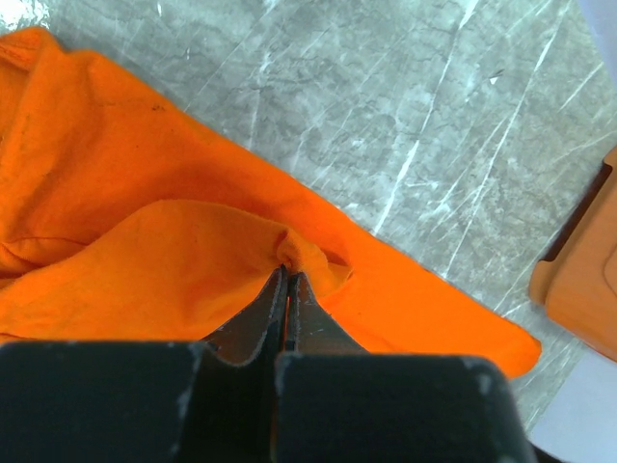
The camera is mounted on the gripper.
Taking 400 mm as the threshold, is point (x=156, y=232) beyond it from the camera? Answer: nope
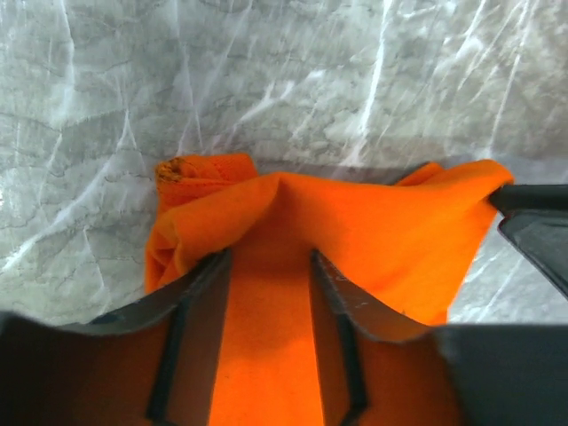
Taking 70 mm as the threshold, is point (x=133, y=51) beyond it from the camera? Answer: yep
